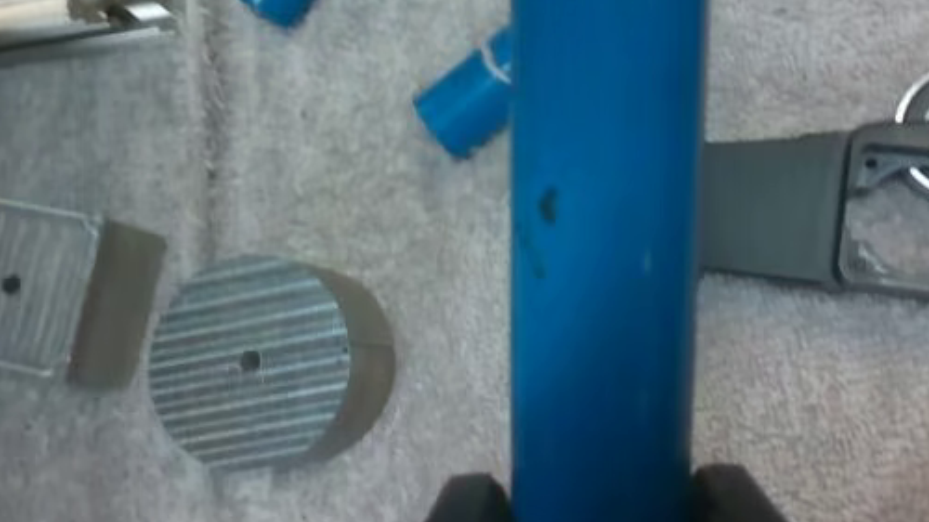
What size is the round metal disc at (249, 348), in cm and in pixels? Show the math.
Real size ≈ 4.7 cm
Endpoints: (249, 257), (249, 467)
Size in the image = 467 − 257 = 210 px
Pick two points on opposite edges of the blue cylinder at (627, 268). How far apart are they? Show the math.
Real size ≈ 1.5 cm
Endpoints: (511, 268), (697, 268)
Size in the image = 697 − 511 = 186 px
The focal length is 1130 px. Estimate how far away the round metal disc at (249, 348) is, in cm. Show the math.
Depth = focal length × real size / size in the image = 1130 × 4.7 / 210 = 25.3 cm
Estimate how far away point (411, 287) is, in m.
0.282
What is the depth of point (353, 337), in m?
0.258
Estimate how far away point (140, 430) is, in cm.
29.1
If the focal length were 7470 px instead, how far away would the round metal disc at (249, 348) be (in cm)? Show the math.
Depth = focal length × real size / size in the image = 7470 × 4.7 / 210 = 167.2 cm
